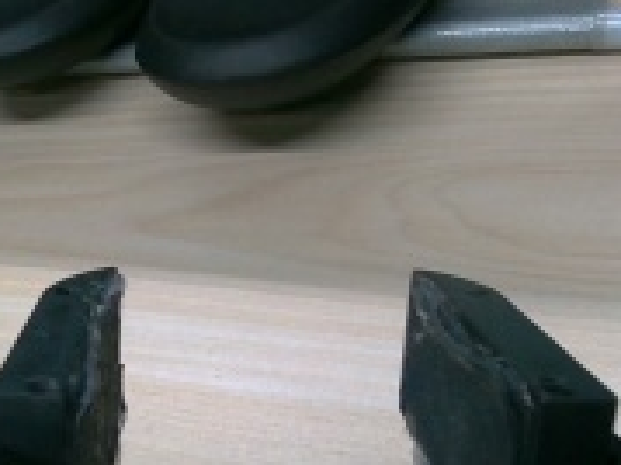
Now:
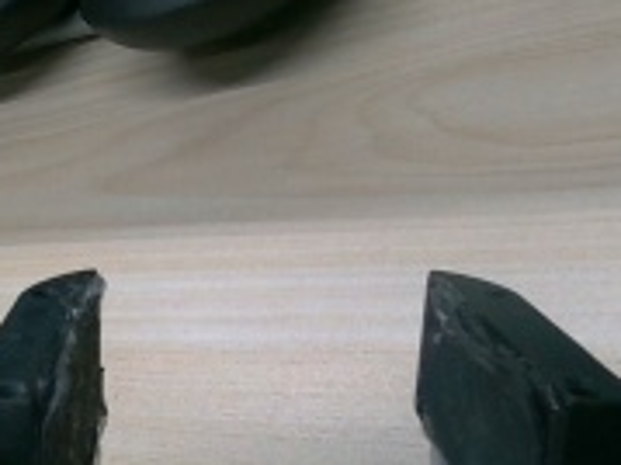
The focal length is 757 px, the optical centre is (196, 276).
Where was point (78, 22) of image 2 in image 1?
[121, 59]
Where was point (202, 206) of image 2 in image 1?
[237, 260]
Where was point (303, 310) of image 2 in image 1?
[332, 373]
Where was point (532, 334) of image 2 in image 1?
on the gripper
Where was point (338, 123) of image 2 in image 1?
[369, 201]
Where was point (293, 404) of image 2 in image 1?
[320, 458]
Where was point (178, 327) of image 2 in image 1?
[211, 372]
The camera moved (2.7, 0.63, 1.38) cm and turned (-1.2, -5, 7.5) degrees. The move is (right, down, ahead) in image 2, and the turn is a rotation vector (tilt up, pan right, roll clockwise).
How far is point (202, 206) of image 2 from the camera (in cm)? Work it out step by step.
Match in image 1: (237, 260)
Lens distortion: small
Without the rotation = (237, 260) rotated by (1.2, 5, -7.5) degrees = (300, 234)
Shift in x = 300 - 202 = 98 px
Pixels from centre = 300 - 196 = 104 px
Depth = (focal length × move right - pixels from centre × move ahead) / shift = (757 × 2.7 - 104 × 1.38) / 98 = (2043.9 - 143.52) / 98 = 1900.38 / 98 = 19.4 cm
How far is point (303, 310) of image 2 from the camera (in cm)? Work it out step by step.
Match in image 1: (332, 373)
Lens distortion: small
Without the rotation = (332, 373) rotated by (1.2, 5, -7.5) degrees = (412, 336)
Shift in x = 412 - 303 = 109 px
Pixels from centre = 412 - 196 = 216 px
Depth = (focal length × move right - pixels from centre × move ahead) / shift = (757 × 2.7 - 216 × 1.38) / 109 = (2043.9 - 298.08) / 109 = 1745.82 / 109 = 16.0 cm
